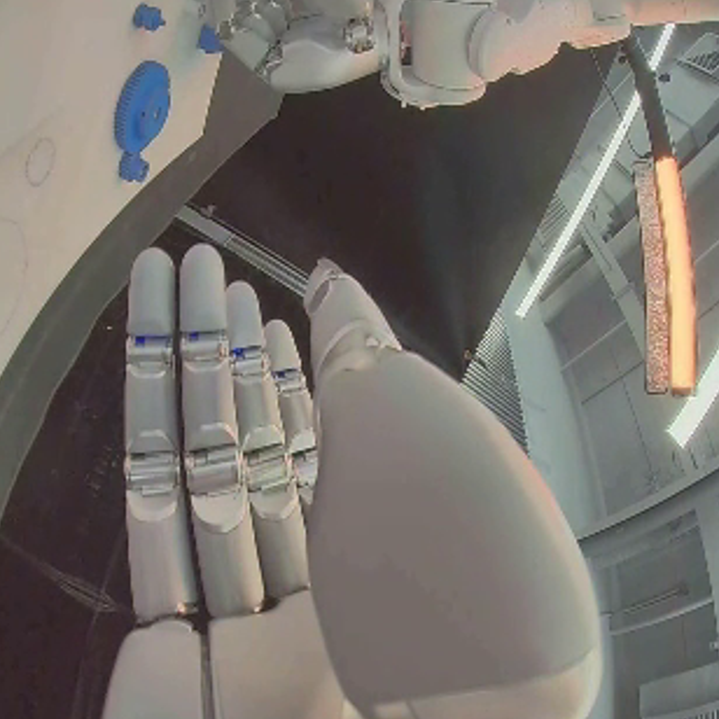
Which has more distance from the camera: pixel (554, 316) or pixel (608, 316)? Return JSON.
Answer: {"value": "pixel (554, 316)"}
What's nearer the camera in this picture, pixel (582, 276) or pixel (524, 150)? Return JSON.
Answer: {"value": "pixel (524, 150)"}
What is the distance between the camera and pixel (346, 162)? I need it in centimetres. Return JSON.
Answer: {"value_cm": 105}
Need depth of pixel (248, 236) from the camera. I need it in centimetres. Return JSON.
Answer: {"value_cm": 102}
How far apart, point to point, are pixel (556, 330) and pixel (524, 150)? I need it in centimetres. Return JSON.
Answer: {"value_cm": 225}
